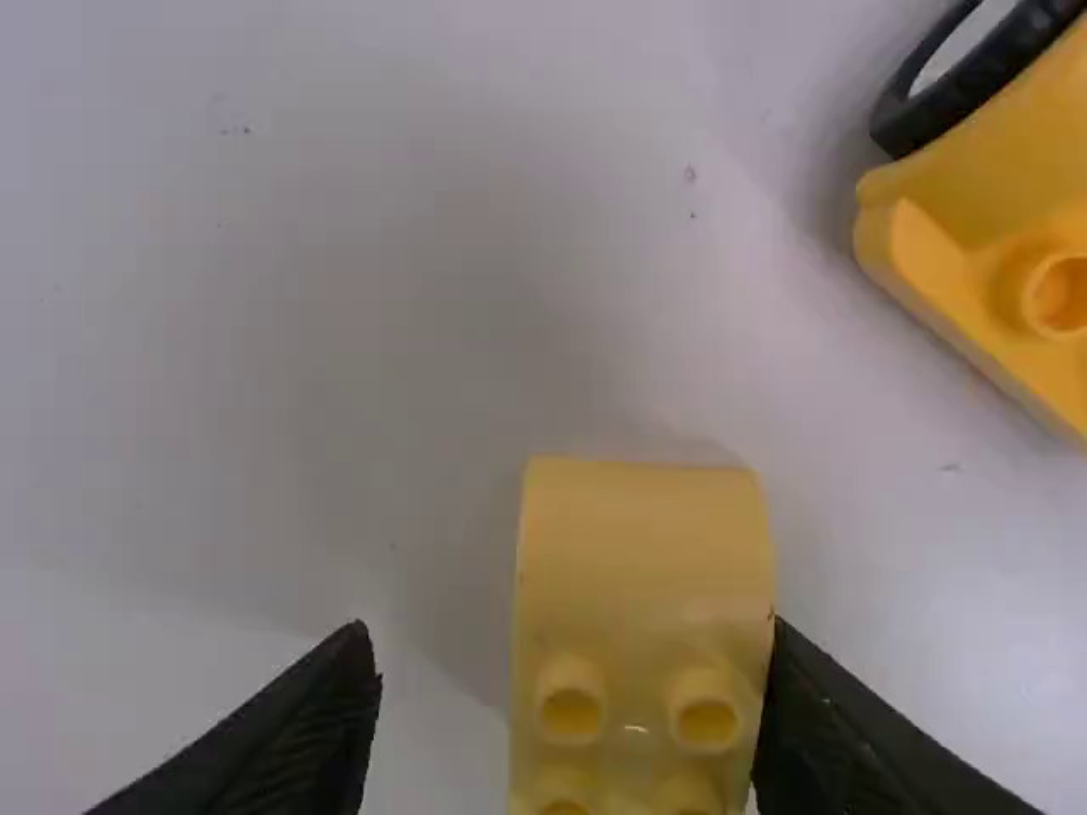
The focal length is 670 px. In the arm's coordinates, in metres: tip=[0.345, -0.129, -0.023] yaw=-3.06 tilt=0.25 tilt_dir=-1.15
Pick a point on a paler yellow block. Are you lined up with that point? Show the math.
Paler yellow block: at (642, 610)
Where the gripper would land: (561, 654)
Offset right in the image: about 0.010 m
Offset up in the image: about 0.017 m
Image right, in the arm's axes = (cos(yaw), sin(yaw)) = (cos(-3.06), sin(-3.06)) = (-0.997, -0.082)
Image up, in the arm's axes = (-sin(yaw), cos(yaw)) = (0.082, -0.997)
Move = offset right * image right + offset up * image up = 0.010 * (-0.997, -0.082) + 0.017 * (0.082, -0.997) = (-0.009, -0.018) m
New position = tip + move = (0.345, -0.129) + (-0.009, -0.018) = (0.336, -0.147) m
Length of the move = sqrt((-0.009)^2 + (-0.018)^2) = 0.02012 m
Lined up (within 0.02 m)? 0.02012 >= 0.02, so no
